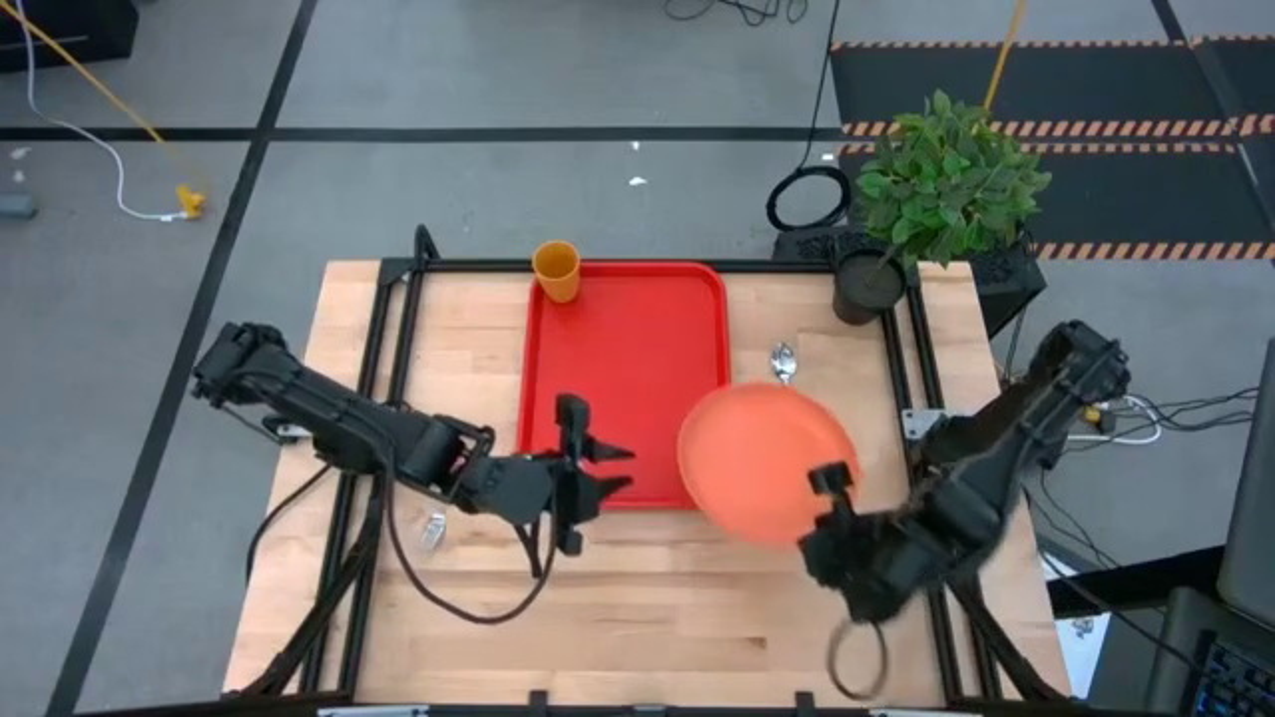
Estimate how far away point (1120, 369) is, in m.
0.666
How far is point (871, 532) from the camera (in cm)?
67.4
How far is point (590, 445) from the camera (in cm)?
71.6
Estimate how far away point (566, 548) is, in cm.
71.9
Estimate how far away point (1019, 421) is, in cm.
60.8
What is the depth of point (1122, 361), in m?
0.669
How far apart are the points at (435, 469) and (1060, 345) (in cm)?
65.8
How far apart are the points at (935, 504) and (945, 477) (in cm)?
2.8
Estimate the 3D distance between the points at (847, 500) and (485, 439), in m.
0.419
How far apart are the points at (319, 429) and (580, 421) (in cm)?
39.4
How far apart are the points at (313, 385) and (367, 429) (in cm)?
7.0
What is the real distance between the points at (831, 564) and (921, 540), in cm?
10.4
